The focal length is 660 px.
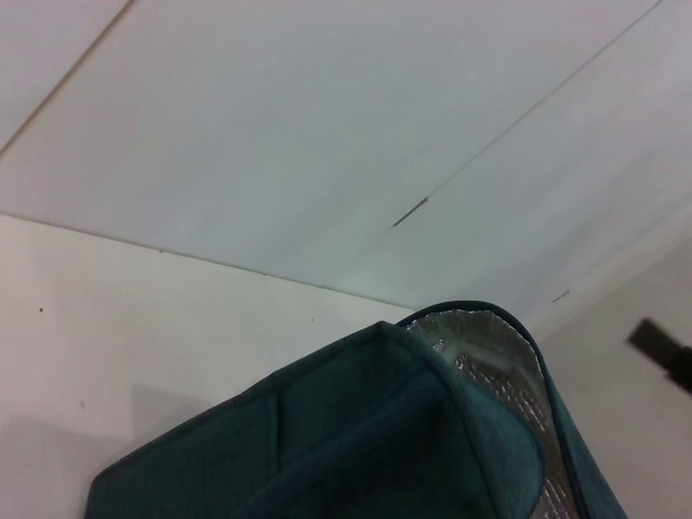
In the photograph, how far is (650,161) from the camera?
34.21 inches

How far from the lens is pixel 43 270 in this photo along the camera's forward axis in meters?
0.385

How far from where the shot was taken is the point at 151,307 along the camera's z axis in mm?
445

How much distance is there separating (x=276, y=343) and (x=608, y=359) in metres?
1.233

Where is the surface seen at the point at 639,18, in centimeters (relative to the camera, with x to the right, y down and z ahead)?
(24.8, -20.1, 54.9)

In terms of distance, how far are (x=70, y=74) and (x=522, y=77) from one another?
35.6 centimetres

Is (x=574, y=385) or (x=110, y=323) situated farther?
(x=574, y=385)

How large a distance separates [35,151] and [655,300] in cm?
145.8

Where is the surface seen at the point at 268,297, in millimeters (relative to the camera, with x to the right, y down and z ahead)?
(-63, 32, 592)

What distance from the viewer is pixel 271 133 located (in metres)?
0.443

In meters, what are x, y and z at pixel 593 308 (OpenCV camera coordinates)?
(0.605, 0.111, 1.582)

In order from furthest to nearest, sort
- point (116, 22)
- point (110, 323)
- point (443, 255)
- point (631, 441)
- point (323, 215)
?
point (631, 441), point (443, 255), point (323, 215), point (110, 323), point (116, 22)

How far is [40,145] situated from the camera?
0.357 meters

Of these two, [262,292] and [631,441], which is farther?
[631,441]

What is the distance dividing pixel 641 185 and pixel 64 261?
805mm

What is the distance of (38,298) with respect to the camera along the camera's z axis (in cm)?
36.7

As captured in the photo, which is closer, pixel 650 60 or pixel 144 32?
pixel 144 32

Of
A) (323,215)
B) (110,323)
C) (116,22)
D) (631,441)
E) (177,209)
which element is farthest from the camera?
(631,441)

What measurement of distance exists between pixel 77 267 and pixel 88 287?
0.014 metres

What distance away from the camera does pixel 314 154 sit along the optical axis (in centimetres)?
48.6

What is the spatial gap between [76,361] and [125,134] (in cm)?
13.1

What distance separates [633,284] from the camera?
153.7 centimetres

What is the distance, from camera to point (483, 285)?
0.987 metres
